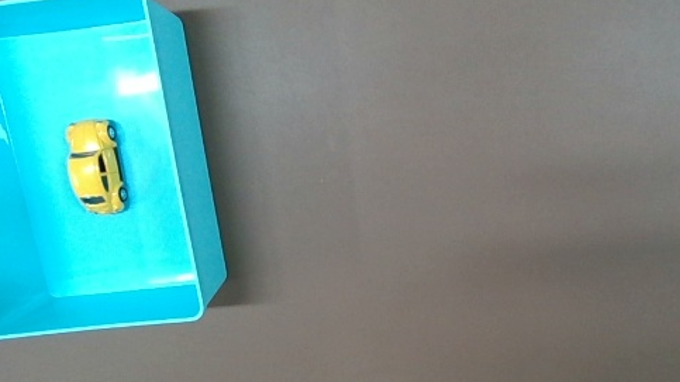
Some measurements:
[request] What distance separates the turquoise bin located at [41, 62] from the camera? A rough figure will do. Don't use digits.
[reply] Sixty centimetres
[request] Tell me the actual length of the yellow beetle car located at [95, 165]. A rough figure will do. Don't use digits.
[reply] Ten centimetres
